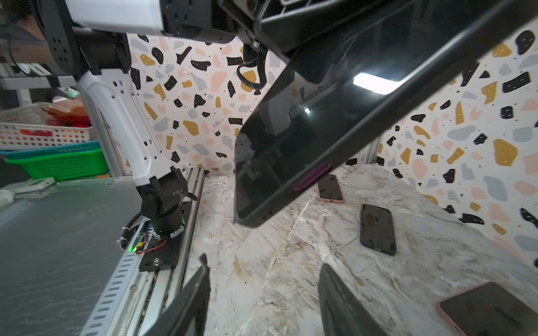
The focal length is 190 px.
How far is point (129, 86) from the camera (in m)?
0.343
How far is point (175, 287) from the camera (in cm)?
34.8
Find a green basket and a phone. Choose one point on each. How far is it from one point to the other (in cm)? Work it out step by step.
Green basket: at (68, 166), depth ≈ 62.2 cm
Phone: at (378, 238), depth ≈ 44.5 cm
Difference in the image plane ≈ 93.0 cm
Depth difference = 62.2 − 44.5 = 17.7 cm
Straight-line distance = √(difference in the image plane² + depth difference²) = √(93.0² + 17.7²) = 94.7 cm
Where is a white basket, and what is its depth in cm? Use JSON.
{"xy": [77, 135], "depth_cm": 61.2}
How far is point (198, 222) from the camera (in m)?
0.493
